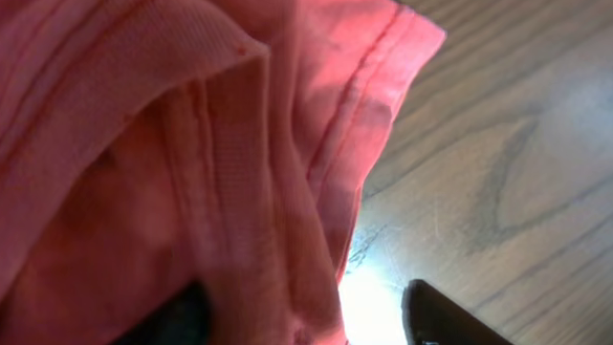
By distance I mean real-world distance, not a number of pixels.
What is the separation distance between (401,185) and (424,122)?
0.026m

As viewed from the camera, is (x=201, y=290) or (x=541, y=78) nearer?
(x=201, y=290)

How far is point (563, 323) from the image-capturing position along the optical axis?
0.176 m

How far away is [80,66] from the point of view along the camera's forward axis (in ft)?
0.268

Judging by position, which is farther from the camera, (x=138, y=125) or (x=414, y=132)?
(x=414, y=132)

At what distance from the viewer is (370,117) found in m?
0.112

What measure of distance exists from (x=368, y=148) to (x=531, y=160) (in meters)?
0.086

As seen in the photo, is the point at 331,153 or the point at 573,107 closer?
the point at 331,153

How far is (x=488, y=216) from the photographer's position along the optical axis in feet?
0.489

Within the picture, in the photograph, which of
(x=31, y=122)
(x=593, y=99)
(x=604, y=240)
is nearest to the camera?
(x=31, y=122)

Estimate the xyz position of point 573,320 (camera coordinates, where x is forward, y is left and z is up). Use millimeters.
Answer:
(178, -143, -79)

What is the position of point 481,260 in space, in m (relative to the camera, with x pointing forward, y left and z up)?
(0.153, -0.079, -0.040)

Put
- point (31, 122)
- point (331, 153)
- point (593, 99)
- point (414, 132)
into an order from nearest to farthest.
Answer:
point (31, 122) < point (331, 153) < point (414, 132) < point (593, 99)

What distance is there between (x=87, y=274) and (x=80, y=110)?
0.139 feet

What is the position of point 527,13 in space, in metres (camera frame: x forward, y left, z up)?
(0.134, -0.087, 0.063)

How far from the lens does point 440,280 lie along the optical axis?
0.488ft

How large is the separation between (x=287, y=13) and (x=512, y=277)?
0.507ft

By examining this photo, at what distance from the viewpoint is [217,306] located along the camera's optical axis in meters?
0.095

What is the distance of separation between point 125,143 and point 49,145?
16 mm

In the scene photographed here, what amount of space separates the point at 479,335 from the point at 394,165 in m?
0.077

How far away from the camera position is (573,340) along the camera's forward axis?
0.181m

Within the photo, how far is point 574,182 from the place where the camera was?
15.9 cm

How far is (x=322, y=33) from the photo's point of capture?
103 millimetres
